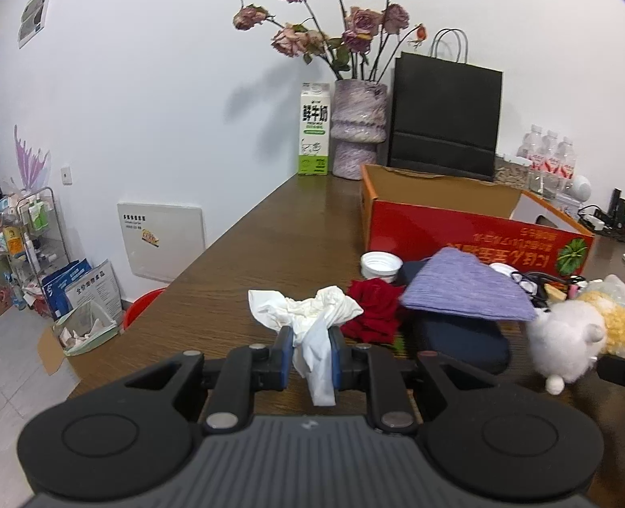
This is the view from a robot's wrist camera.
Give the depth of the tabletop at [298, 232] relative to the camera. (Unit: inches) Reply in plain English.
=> Measured from the camera, the tabletop at [298, 232] is 15.8 inches away.
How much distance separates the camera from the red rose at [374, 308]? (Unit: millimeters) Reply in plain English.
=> The camera sees the red rose at [374, 308] at a depth of 209 millimeters.
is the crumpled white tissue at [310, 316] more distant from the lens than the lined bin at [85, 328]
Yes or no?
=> No
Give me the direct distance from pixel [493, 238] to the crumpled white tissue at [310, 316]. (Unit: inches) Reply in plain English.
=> distance from pixel [493, 238] to the crumpled white tissue at [310, 316] is roughly 10.3 inches
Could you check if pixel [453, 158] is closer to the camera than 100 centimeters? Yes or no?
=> Yes
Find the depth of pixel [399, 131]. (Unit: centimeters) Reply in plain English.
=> The camera sees pixel [399, 131] at a depth of 62.6 centimeters.
